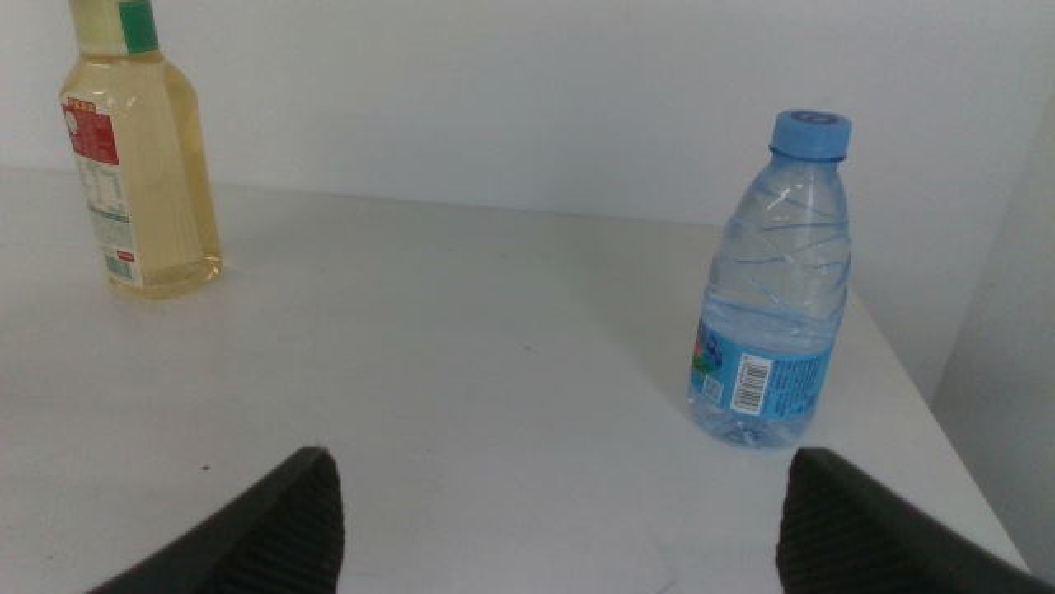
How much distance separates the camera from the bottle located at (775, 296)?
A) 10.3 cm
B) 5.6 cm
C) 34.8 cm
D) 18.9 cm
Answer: C
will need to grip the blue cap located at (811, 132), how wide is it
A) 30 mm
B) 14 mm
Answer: A
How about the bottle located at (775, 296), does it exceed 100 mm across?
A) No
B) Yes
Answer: A
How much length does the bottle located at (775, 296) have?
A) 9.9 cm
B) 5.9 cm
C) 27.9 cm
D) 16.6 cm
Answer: D
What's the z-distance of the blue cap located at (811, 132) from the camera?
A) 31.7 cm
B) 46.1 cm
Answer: A
